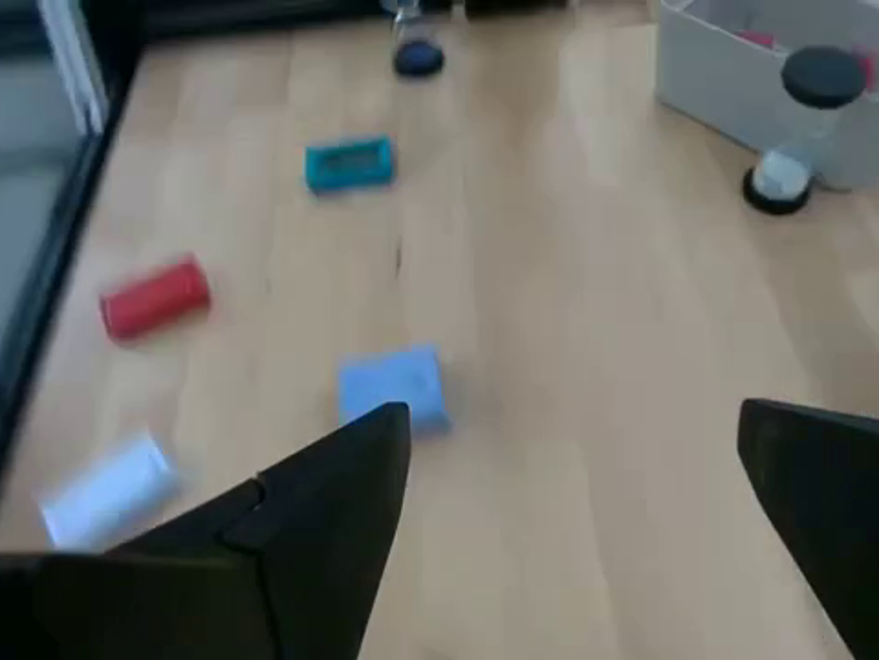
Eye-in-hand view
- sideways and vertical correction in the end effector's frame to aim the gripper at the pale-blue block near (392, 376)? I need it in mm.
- 85 mm left and 86 mm down
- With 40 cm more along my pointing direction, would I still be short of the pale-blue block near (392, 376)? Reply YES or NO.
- NO
